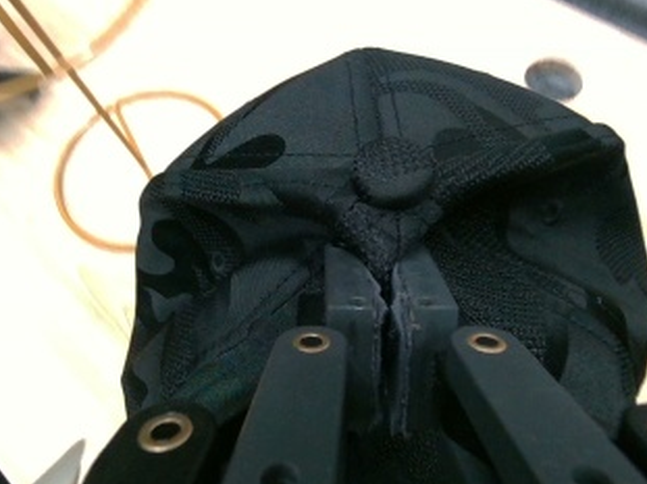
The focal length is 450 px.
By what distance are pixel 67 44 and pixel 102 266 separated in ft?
0.877

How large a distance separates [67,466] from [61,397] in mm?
49

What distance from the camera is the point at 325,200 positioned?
0.102 m

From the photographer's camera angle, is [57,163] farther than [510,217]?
Yes

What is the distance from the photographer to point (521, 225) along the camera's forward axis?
0.115 meters

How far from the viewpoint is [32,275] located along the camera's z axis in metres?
0.378

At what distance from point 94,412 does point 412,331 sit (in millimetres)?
330

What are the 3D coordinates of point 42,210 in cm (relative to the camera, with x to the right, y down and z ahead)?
(-24.7, -2.8, 40.0)

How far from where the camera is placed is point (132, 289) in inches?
14.32

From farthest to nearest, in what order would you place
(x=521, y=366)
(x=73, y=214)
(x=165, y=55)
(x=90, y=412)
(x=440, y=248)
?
(x=165, y=55) > (x=73, y=214) > (x=90, y=412) > (x=440, y=248) > (x=521, y=366)

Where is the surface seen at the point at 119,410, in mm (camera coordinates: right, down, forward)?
(-148, 123, 331)

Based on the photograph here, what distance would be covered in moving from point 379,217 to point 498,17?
1.416 feet

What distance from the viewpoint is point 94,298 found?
14.36 inches

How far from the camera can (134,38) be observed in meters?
0.473

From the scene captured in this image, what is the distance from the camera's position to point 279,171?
109 millimetres

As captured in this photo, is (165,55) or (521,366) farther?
(165,55)

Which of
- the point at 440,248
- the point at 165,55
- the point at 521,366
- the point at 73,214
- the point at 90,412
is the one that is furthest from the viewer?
the point at 165,55

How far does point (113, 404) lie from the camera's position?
33.3 centimetres

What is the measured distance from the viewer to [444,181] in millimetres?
97

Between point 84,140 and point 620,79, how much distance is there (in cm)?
49.5

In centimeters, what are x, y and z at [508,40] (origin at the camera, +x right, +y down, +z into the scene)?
(17.7, -19.3, 42.5)

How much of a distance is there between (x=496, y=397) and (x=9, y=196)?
1.537 ft

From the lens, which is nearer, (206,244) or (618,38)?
(206,244)
